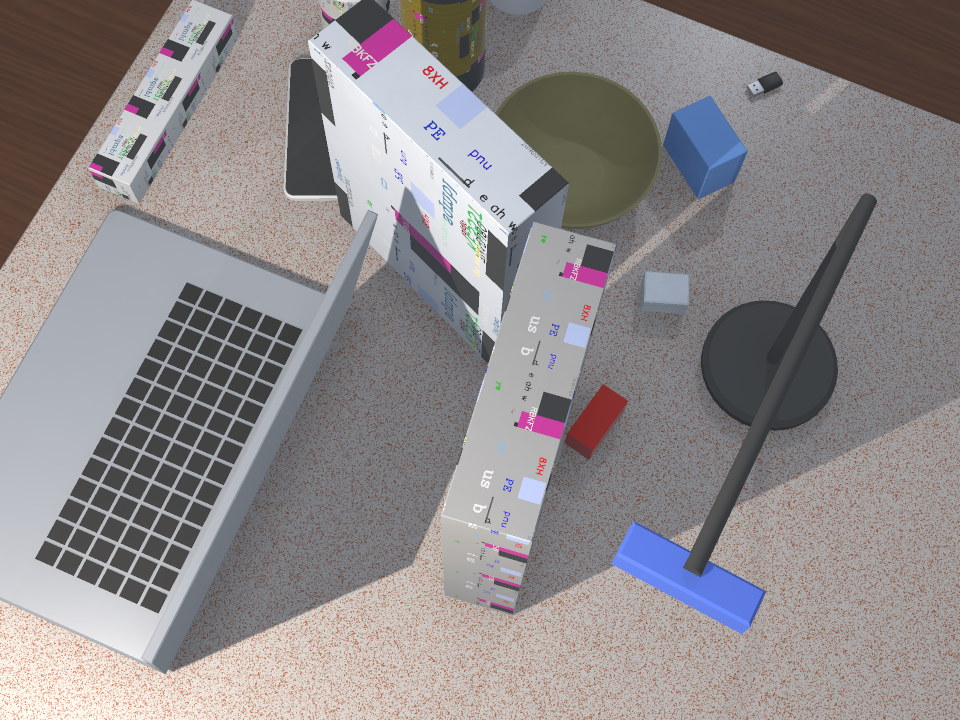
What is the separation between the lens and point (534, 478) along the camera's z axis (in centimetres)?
78.4

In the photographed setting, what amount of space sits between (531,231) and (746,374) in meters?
0.333

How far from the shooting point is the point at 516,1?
47.44 inches

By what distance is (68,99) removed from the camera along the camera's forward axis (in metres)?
1.938

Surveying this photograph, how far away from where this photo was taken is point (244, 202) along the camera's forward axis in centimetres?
116.0

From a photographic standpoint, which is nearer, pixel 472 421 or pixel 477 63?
pixel 472 421

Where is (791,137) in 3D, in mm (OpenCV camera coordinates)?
(288, -206, 1193)

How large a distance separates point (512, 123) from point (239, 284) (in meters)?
0.283

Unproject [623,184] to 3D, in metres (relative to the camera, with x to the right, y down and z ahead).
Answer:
(0.129, -0.158, 1.160)

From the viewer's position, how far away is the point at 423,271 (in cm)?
107.1

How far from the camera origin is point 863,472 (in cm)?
108.5

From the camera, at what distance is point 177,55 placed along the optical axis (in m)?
1.167

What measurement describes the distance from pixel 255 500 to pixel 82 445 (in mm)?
151

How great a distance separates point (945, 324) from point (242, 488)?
0.638 m

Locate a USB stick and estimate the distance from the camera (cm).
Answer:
(765, 84), 120.1 cm

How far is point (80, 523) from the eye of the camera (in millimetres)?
1045

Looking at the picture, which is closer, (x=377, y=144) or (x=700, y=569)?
(x=700, y=569)

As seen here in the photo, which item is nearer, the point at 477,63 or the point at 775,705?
the point at 775,705
